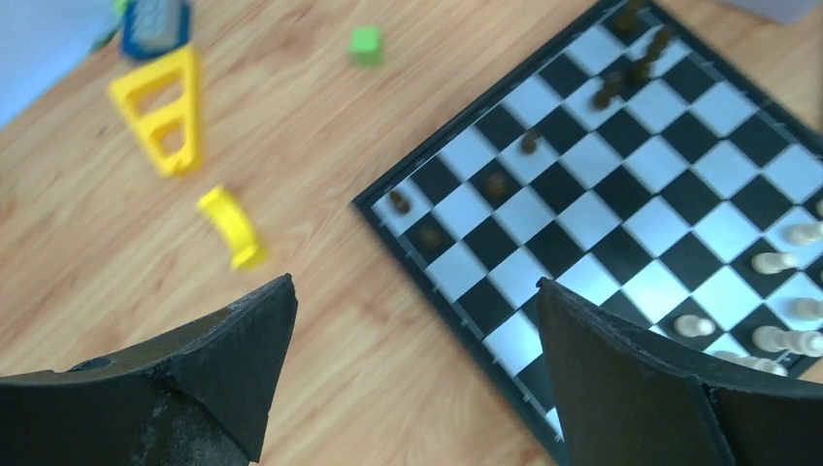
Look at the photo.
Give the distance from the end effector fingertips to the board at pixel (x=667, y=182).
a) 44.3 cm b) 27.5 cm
b

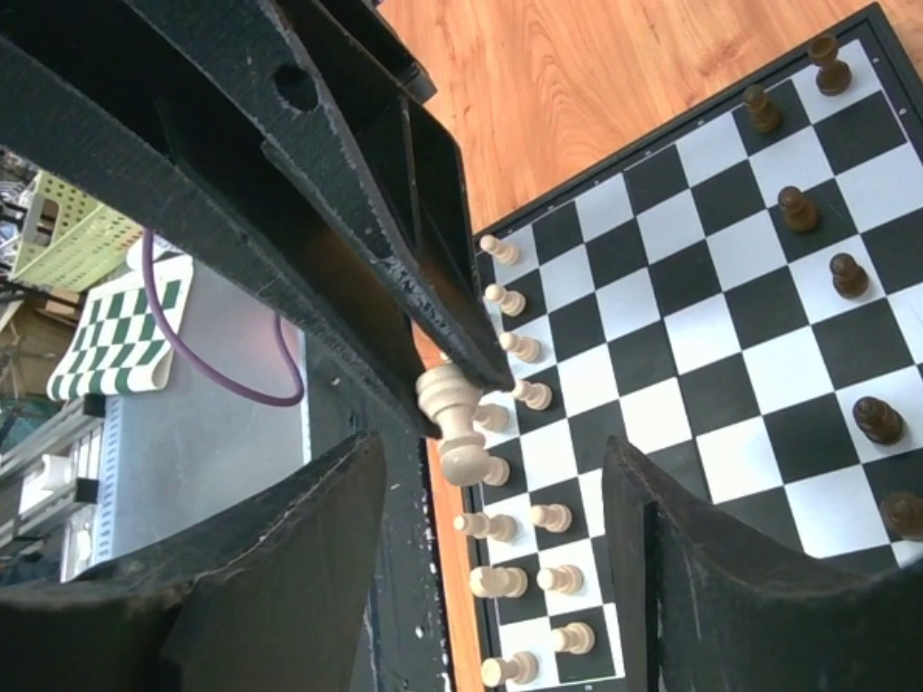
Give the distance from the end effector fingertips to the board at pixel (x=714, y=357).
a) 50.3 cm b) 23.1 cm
b

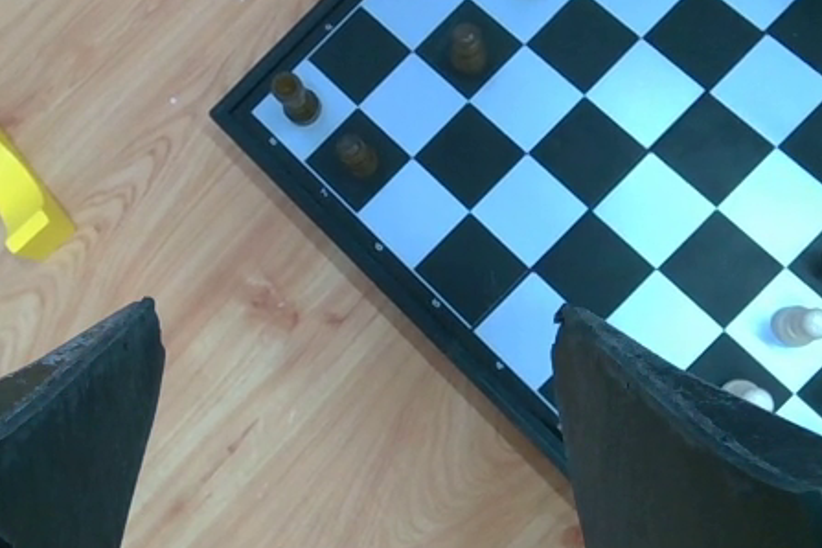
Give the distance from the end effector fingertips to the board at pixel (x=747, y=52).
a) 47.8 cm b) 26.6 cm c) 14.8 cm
b

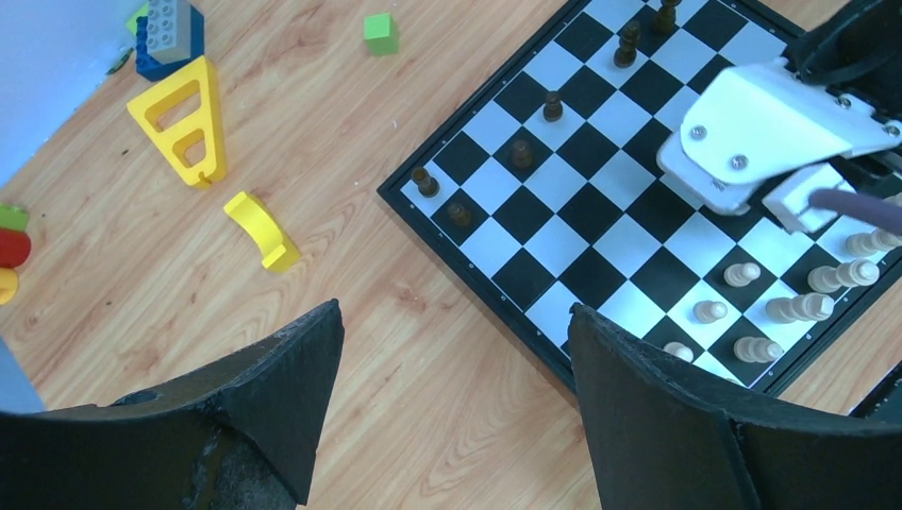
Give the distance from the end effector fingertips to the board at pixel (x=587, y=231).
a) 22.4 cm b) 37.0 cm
a

